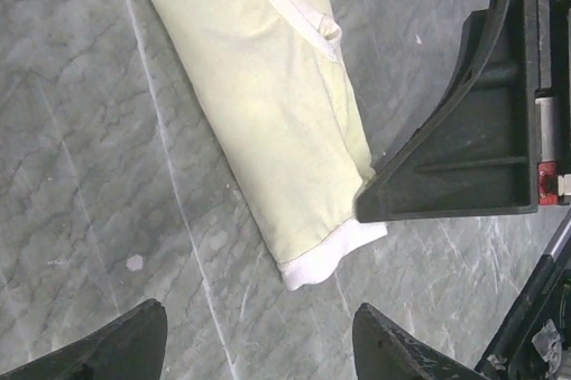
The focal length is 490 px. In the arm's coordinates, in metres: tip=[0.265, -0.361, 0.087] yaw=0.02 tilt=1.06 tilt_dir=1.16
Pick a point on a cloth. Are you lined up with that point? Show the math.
Cloth: at (252, 29)
Where the gripper would land if lowered straight down: (162, 296)
Error right in the image ≈ 0.029 m
Error up in the image ≈ 0.115 m
Image right, in the arm's axes = (cos(yaw), sin(yaw)) = (cos(0.02), sin(0.02)) = (1.000, 0.020)
Image up, in the arm's axes = (-sin(yaw), cos(yaw)) = (-0.020, 1.000)
Move = error right × image right + error up × image up = 0.029 × (1.000, 0.020) + 0.115 × (-0.020, 1.000) = (0.027, 0.116) m
Target = tip + move = (0.265, -0.361) + (0.027, 0.116) = (0.292, -0.245) m
Distance to move = √(0.027² + 0.116²) = 0.119 m
Lined up (within 0.02 m)? 0.119 ≥ 0.02, so no
